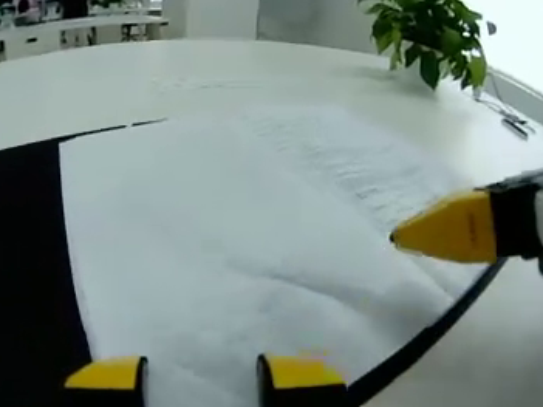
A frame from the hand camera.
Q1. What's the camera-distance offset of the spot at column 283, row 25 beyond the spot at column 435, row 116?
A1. 100.9 inches

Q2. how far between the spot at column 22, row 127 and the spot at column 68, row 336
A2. 11.5 inches

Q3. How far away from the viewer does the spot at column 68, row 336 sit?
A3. 4.6 inches

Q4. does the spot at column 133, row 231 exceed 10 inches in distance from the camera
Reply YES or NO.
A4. NO

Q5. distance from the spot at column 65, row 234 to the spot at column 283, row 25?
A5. 139.6 inches

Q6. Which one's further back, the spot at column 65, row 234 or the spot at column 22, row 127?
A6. the spot at column 22, row 127

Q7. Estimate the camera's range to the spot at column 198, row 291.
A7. 6.0 inches

